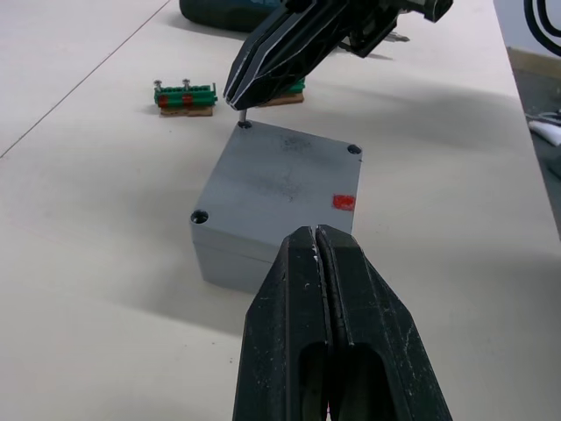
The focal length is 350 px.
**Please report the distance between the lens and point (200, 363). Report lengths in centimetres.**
17.1 cm.

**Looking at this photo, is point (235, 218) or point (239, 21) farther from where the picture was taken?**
Point (239, 21).

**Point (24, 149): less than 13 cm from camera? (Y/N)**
N.

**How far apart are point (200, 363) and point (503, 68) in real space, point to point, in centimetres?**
43.4 cm.

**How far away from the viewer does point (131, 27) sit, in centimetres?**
36.7 cm.

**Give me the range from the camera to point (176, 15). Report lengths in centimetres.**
39.0 cm.

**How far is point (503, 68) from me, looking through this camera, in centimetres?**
38.8 cm.

